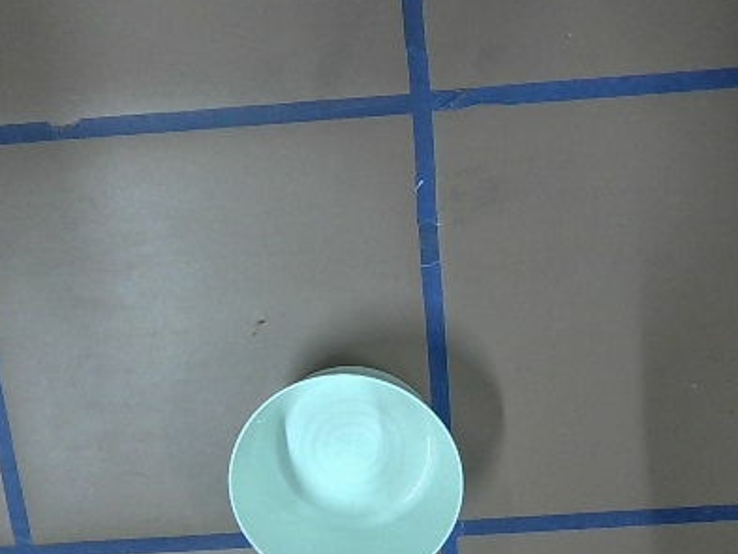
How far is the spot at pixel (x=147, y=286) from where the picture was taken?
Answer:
~467mm.
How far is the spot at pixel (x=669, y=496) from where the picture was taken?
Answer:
~478mm.
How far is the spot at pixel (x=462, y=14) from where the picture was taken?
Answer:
~423mm.
